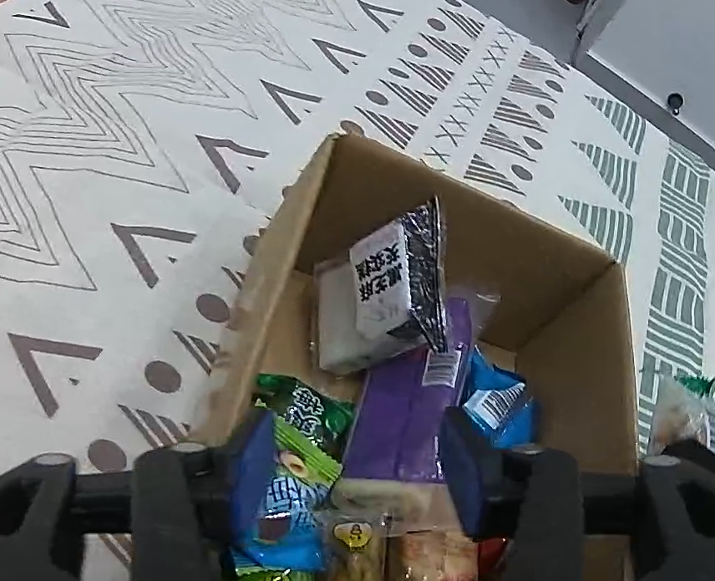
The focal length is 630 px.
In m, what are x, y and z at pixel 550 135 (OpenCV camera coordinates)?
(0.161, -0.129, 0.491)

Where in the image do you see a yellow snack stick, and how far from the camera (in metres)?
(357, 551), 0.214 metres

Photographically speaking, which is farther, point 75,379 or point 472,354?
point 472,354

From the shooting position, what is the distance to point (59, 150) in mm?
321

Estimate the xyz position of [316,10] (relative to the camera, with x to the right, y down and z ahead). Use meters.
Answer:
(-0.035, -0.235, 0.485)

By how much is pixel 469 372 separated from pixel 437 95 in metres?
0.27

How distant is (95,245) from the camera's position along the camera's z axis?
0.30 m

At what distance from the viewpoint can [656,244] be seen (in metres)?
0.46

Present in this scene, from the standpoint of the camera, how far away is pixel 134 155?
13.28 inches

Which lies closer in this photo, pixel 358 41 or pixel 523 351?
pixel 523 351

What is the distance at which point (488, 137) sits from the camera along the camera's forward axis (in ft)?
1.52

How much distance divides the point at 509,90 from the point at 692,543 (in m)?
0.50

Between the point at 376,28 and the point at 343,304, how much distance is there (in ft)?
1.05

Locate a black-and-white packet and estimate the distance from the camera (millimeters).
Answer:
[391, 292], 255 millimeters

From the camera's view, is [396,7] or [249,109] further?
[396,7]

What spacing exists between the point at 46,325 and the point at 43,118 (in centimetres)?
14.3

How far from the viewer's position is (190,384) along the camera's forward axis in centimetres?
27.5

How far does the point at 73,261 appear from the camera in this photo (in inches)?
11.35

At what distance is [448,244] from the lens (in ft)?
0.95

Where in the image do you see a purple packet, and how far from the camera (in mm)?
(408, 417), 253 mm

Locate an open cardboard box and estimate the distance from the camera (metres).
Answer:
[608, 350], 0.264 metres
